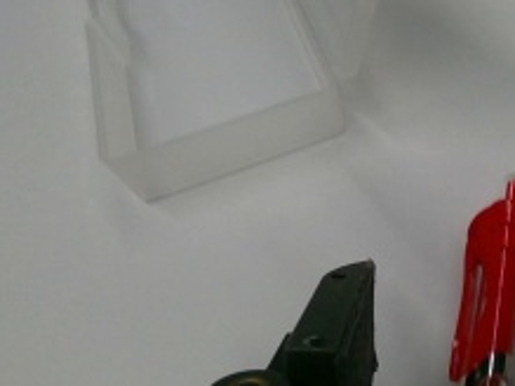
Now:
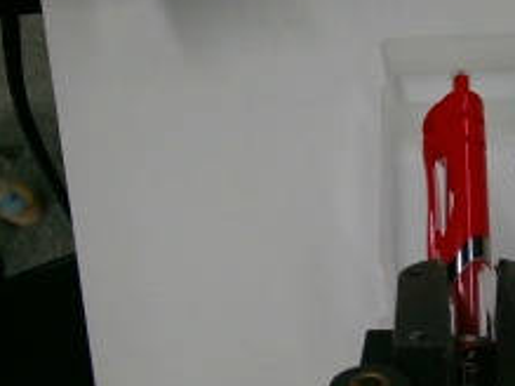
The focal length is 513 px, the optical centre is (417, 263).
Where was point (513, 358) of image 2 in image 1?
on the gripper
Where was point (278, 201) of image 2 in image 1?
[2, 14]
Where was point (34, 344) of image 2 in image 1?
out of view
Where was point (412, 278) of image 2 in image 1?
on the gripper
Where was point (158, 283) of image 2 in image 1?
out of view
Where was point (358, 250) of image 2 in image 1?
[86, 23]
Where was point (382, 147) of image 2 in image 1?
out of view
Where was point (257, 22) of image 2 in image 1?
out of view
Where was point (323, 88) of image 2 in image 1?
out of view
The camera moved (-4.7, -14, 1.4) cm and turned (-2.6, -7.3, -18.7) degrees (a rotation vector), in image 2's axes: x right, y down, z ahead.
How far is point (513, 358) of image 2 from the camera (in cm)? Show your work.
Same point in image 1: it moves with the camera, so can't triangulate
Estimated depth ~ 7.9 cm
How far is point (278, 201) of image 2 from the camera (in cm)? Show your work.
Same point in image 1: (2, 14)
Lens distortion: small
With the camera's turn undone = (2, 14) rotated by (2.6, 7.3, 18.7) degrees = (186, -99)
Parallax in y = -99 - 201 = -300 px
Pixels from centre = -99 - 263 = -362 px
Depth = (focal length * move down - pixels from centre * move ahead) / parallax = (513 * (-14) - (-362) * 1.4) / (-300) = (-7182 - (-506.8)) / (-300) = -6675.2 / (-300) = 22.3 cm
